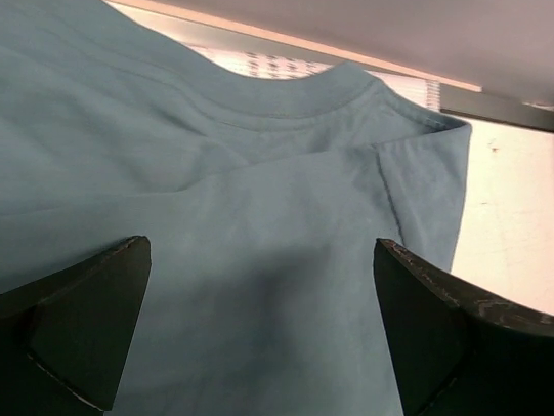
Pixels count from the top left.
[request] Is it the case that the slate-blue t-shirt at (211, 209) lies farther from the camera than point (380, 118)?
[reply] No
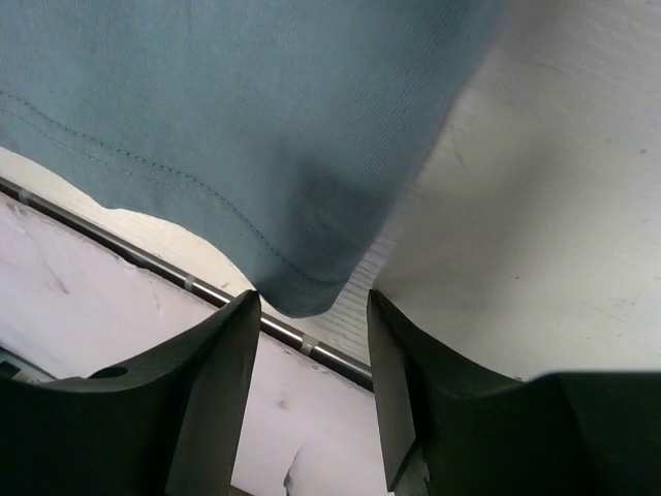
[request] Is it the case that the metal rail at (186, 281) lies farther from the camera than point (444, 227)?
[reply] Yes
